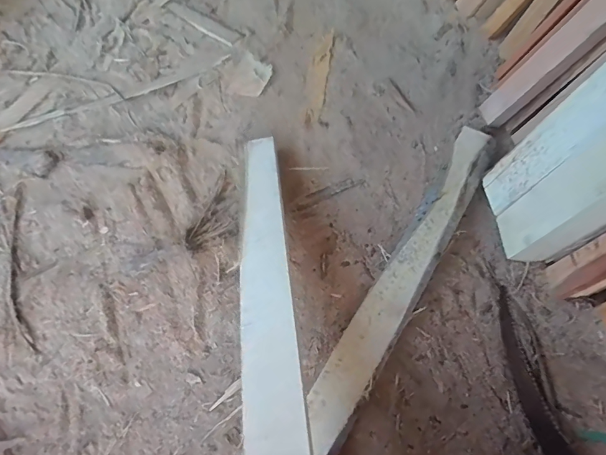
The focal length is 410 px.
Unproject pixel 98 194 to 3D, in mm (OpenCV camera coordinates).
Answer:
(-491, -77, 1050)

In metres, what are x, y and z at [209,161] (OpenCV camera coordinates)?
(-0.233, -0.166, 1.080)

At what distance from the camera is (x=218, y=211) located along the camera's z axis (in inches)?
38.53

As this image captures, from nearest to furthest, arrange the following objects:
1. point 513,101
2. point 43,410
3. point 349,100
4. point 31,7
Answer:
point 43,410
point 513,101
point 349,100
point 31,7

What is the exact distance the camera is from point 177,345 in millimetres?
815

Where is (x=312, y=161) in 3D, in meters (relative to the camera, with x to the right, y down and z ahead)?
(0.026, -0.162, 1.030)

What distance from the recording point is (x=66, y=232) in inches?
39.23

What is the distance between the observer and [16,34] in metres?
1.415

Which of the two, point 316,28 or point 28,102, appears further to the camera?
point 316,28

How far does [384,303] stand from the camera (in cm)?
78.5

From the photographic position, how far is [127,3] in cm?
150.7

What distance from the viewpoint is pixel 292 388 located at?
1.947 feet

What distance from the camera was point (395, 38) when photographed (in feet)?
4.174

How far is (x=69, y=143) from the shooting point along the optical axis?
1.148 m

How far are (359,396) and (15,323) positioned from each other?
705 mm

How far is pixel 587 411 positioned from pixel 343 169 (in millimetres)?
701

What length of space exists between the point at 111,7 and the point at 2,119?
558mm

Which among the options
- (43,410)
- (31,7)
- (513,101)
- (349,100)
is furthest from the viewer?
(31,7)

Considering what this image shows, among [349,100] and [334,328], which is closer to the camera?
[334,328]

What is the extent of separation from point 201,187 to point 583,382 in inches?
35.79

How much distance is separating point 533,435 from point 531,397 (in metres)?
0.061

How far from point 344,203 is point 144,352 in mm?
525

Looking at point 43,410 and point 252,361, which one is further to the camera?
point 43,410
